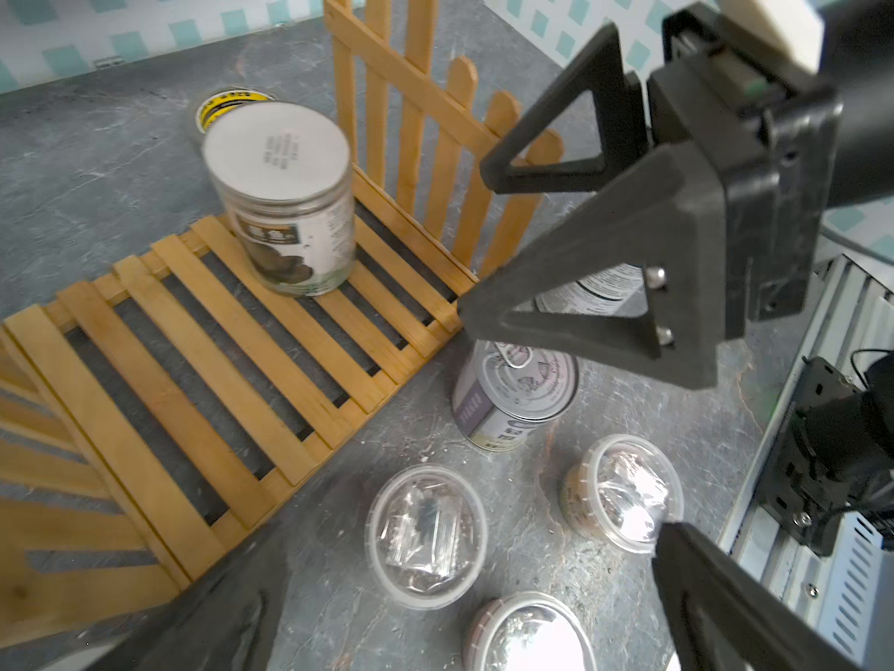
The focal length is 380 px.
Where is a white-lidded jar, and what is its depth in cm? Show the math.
Pixel: (277, 153)
Opposite edges: (231, 222), (350, 169)
Size in pixels = √((350 - 231)² + (222 - 169)²) = 130 px
True size ≈ 8.0 cm
Distance = focal length × true size / size in pixels = 380 × 8.0 / 130 = 23.4 cm
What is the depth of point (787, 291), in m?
0.106
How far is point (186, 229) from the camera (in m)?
0.330
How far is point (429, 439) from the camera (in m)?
0.299
